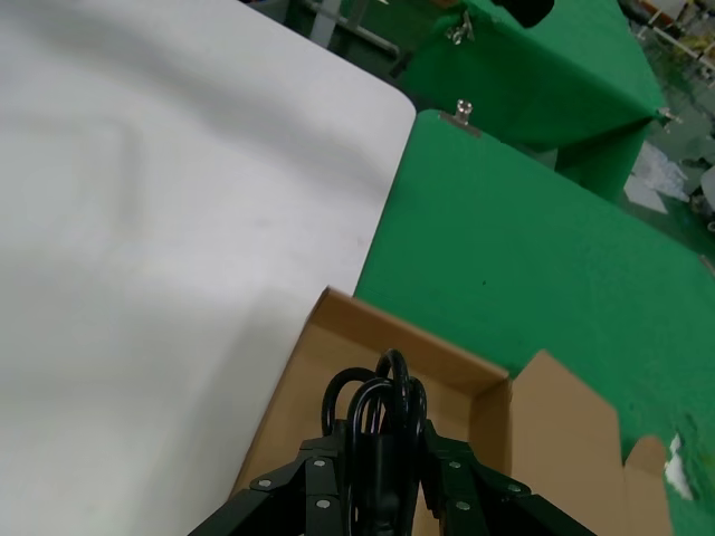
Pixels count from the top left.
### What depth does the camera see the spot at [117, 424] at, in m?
0.290 metres.

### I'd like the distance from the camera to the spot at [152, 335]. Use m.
0.332 metres.

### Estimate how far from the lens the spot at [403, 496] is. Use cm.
13.3 centimetres.

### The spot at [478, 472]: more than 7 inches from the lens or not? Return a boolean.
False

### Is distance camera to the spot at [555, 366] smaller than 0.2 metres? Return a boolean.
False

